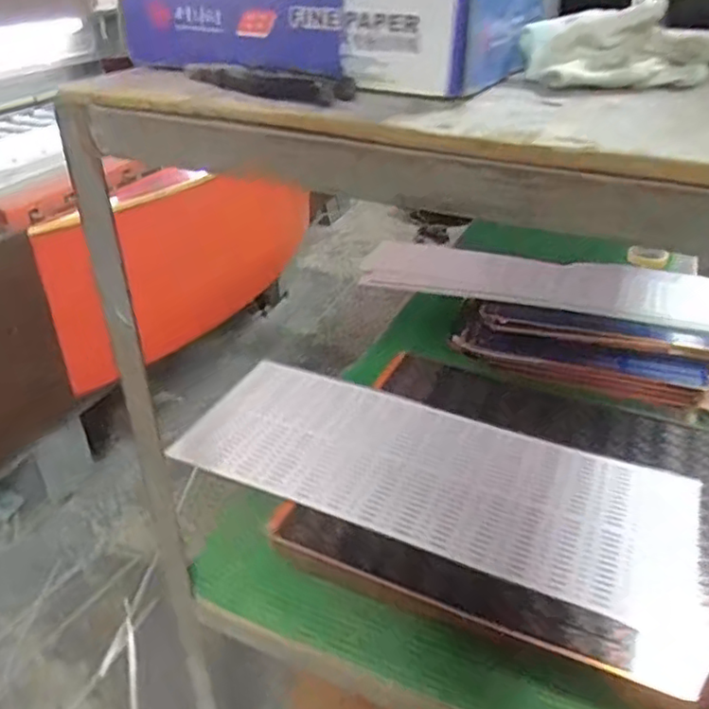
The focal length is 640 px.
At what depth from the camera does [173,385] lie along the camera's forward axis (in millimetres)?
2478

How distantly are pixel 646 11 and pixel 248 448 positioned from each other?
77.8cm

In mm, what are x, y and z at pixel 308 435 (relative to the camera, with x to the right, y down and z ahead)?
(-75, 132, 1043)

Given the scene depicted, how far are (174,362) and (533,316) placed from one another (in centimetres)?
158.0

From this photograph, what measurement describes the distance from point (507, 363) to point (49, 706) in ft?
4.081

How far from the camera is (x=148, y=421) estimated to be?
662 millimetres

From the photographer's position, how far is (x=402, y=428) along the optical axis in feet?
3.343

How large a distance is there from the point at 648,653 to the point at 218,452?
976mm

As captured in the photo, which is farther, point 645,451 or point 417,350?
point 417,350

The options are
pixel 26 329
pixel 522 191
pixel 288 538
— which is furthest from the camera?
pixel 26 329

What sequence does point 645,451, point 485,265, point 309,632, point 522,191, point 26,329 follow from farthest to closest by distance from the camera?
point 26,329, point 485,265, point 645,451, point 309,632, point 522,191

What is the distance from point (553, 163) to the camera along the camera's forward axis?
37.2 centimetres

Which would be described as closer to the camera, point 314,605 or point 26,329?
point 314,605

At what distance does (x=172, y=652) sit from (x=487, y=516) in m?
0.983

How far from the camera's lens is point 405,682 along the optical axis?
73.0 centimetres

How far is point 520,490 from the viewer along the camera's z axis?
926mm

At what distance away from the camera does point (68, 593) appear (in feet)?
5.611

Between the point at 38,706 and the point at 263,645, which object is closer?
the point at 263,645

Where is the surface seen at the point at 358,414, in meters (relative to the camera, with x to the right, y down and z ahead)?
(0.006, 0.099, 1.069)

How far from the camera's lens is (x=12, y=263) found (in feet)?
4.721

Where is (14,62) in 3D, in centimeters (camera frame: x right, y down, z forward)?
(-121.8, -104.8, 227.6)

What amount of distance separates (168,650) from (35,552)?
21.44 inches

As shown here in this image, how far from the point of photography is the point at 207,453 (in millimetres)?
995
